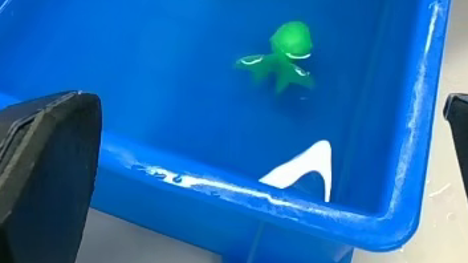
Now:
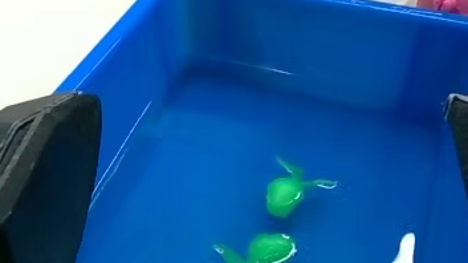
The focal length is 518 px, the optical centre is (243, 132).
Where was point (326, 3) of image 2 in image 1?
out of view
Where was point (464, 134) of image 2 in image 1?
on the gripper
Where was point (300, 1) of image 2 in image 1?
out of view
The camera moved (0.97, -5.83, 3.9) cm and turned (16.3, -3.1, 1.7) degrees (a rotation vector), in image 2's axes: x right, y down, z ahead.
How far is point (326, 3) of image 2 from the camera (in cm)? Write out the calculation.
Same point in image 1: out of view, so can't triangulate
Depth ≈ 28.7 cm
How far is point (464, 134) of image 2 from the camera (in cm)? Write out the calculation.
Same point in image 1: it moves with the camera, so can't triangulate
Depth ≈ 9.0 cm
